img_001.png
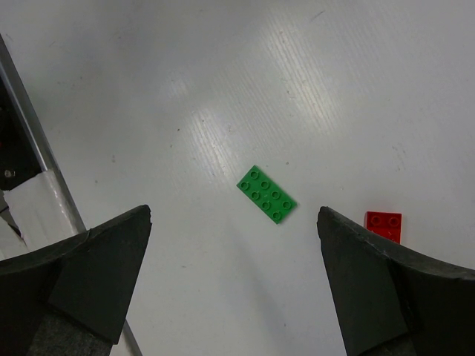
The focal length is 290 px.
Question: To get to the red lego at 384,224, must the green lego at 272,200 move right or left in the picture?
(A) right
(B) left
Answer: A

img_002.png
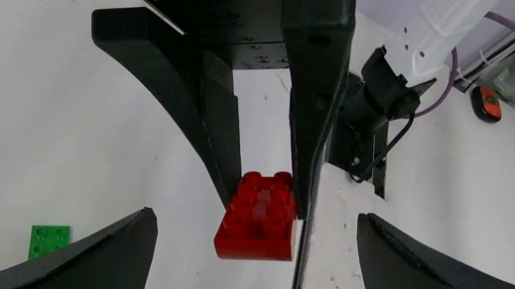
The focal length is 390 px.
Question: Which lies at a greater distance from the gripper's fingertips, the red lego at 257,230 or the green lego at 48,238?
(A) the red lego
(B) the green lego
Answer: B

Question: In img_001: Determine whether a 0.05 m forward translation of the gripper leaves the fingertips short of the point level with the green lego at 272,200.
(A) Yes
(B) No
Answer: A

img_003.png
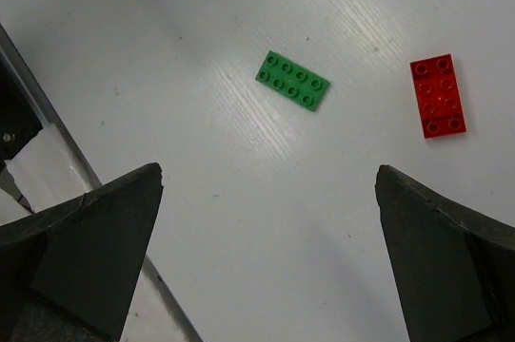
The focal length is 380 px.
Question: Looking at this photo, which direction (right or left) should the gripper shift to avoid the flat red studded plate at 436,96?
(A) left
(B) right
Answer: A

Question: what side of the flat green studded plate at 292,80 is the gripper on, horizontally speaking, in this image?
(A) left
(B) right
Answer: A

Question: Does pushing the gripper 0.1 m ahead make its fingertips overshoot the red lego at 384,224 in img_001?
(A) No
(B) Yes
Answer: B

